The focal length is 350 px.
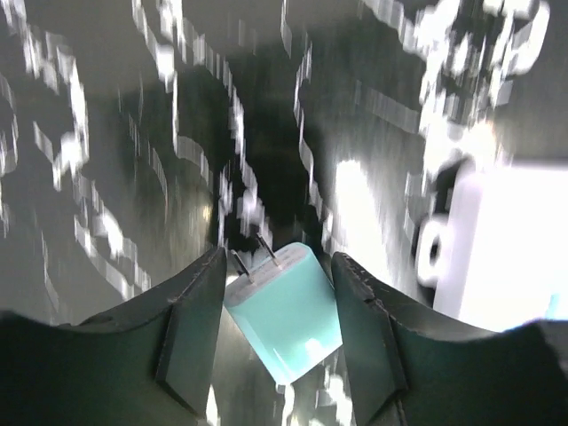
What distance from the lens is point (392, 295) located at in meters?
0.096

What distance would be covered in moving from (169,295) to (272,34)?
0.356ft

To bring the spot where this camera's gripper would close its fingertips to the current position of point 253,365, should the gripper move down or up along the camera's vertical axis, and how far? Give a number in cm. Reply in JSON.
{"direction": "down", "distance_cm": 5.8}

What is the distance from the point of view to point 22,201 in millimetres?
155

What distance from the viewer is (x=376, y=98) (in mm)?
146

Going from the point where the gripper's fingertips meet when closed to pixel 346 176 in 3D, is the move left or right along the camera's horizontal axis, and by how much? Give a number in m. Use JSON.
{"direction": "right", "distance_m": 0.029}

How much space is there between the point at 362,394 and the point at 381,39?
0.132m

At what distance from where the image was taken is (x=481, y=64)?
143mm

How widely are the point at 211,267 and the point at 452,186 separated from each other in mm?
112

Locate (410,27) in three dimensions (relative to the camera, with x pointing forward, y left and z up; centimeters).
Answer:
(13.9, -5.1, 7.6)

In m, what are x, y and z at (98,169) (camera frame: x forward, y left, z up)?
(0.152, 0.083, 0.021)

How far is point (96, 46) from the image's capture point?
0.456 ft

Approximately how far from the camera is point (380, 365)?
0.085 metres

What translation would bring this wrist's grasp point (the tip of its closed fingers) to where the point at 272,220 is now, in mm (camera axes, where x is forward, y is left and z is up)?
(10, 4, 17)

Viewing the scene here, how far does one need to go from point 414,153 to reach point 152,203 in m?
0.120

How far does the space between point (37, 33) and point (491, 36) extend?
0.603ft

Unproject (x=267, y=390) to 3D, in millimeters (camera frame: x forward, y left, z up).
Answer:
(184, 9, -93)

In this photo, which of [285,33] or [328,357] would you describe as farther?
[328,357]

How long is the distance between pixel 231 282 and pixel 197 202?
0.039 metres

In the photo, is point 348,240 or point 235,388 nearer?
point 348,240

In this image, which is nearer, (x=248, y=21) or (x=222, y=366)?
(x=248, y=21)

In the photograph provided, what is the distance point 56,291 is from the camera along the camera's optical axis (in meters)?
0.167

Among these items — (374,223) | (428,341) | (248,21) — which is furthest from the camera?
(374,223)

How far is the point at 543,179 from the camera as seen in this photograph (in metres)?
0.126

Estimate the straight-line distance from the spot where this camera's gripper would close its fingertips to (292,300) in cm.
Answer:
1.7

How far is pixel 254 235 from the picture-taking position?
16.1cm

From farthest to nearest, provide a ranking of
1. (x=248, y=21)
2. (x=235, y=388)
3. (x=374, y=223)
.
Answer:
1. (x=235, y=388)
2. (x=374, y=223)
3. (x=248, y=21)
